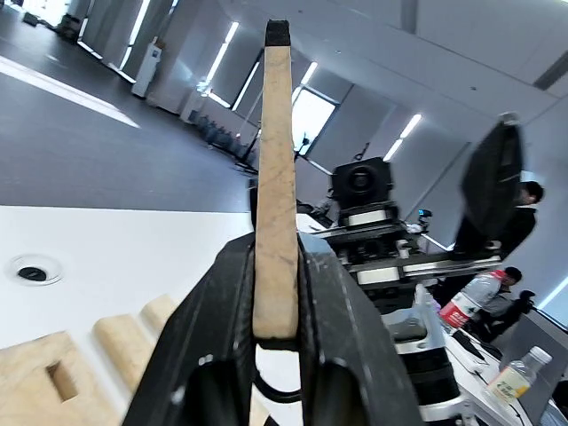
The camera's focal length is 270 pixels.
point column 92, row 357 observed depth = 28.3 cm
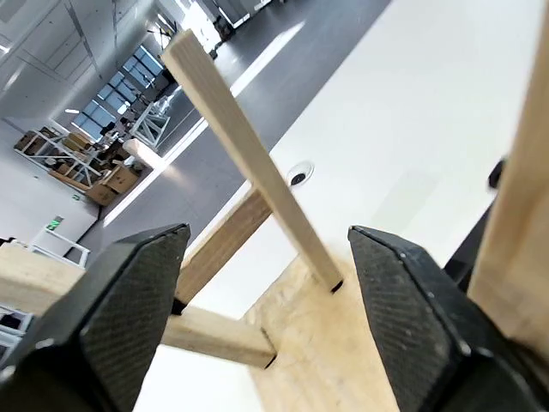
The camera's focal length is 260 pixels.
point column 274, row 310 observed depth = 27.9 cm
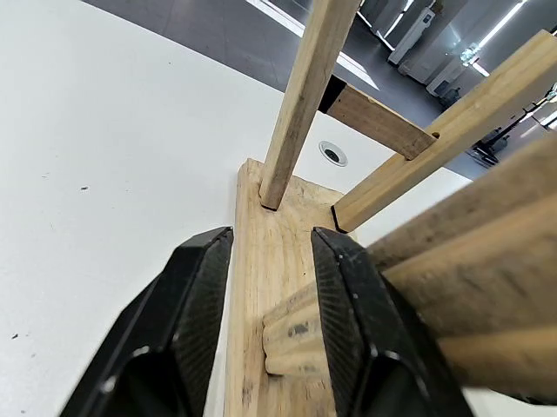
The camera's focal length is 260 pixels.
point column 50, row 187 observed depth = 17.6 cm
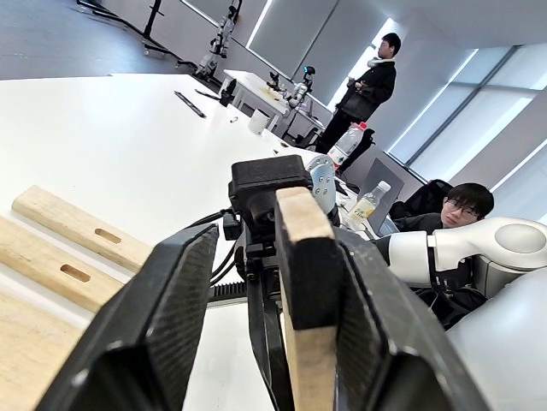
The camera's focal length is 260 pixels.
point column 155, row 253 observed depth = 7.1 cm
